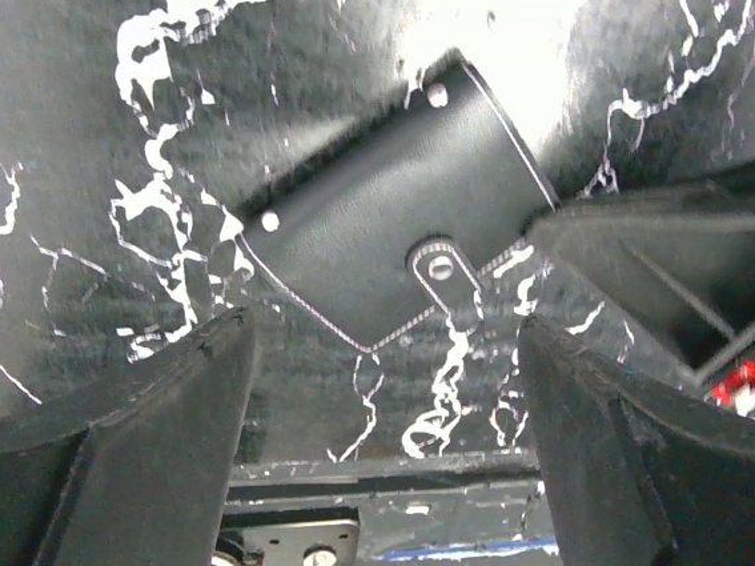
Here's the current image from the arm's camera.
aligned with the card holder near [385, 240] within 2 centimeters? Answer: no
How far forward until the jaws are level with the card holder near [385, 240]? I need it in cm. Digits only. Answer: 6.2
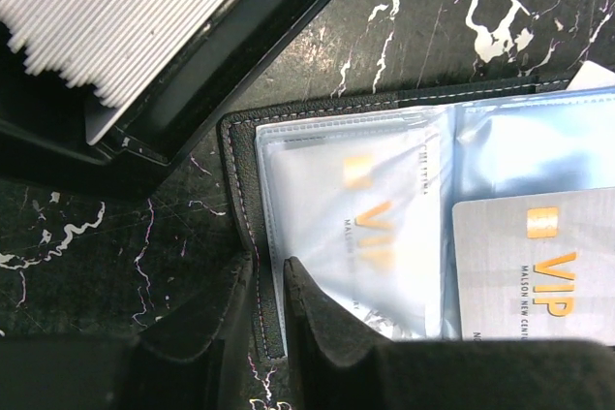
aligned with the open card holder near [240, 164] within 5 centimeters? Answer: yes
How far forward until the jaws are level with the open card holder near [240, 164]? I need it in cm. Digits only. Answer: 2.1
